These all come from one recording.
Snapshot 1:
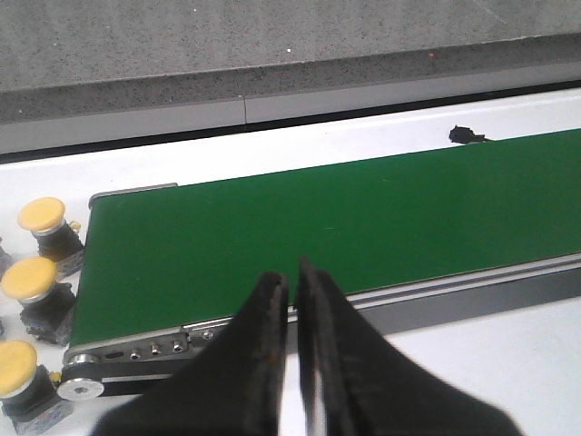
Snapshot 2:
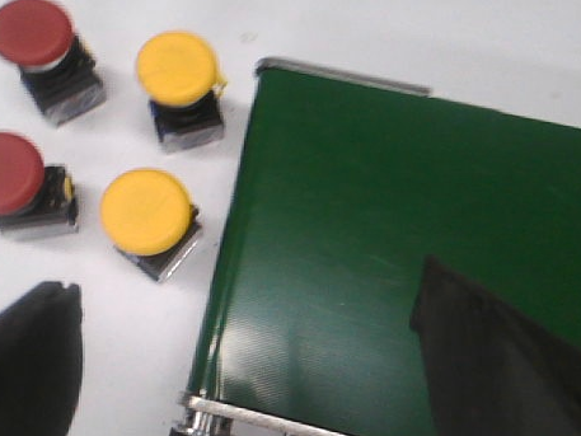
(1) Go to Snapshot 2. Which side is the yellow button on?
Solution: left
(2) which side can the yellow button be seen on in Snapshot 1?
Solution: left
